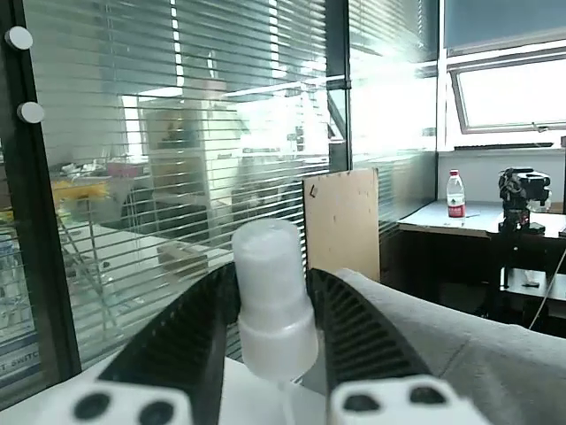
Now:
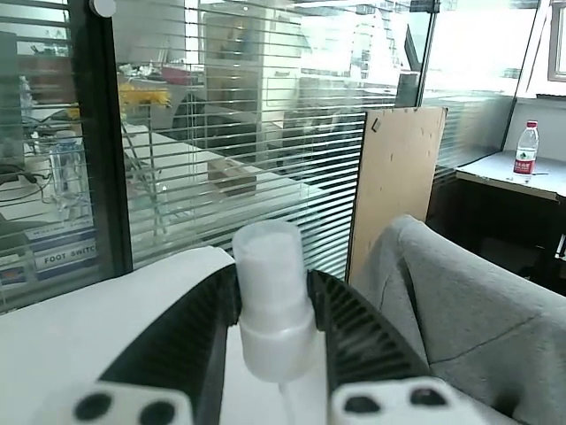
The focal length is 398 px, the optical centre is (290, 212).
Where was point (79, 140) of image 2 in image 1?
[14, 242]
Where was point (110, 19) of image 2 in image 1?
[38, 124]
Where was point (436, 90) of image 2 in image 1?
[366, 154]
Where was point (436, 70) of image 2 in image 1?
[360, 136]
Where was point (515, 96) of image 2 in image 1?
[436, 151]
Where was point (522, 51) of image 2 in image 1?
[433, 112]
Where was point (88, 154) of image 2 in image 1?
[24, 255]
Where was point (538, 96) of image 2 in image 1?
[455, 148]
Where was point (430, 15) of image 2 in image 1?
[344, 91]
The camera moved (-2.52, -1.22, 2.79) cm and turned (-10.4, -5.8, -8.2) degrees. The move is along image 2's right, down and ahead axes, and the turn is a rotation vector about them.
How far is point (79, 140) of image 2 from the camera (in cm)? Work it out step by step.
Same point in image 1: (14, 242)
Lens distortion: small
Without the rotation = (14, 242) rotated by (10.4, 5.8, 8.2) degrees = (71, 135)
Parallax in x = 71 − 79 = -8 px, too small to triangulate
Depth by eye ≈ 58.5 cm
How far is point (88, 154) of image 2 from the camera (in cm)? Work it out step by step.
Same point in image 1: (24, 255)
Lens distortion: small
Without the rotation = (24, 255) rotated by (10.4, 5.8, 8.2) degrees = (79, 149)
Parallax in x = 79 − 88 = -9 px, too small to triangulate
Depth by eye ≈ 59.5 cm
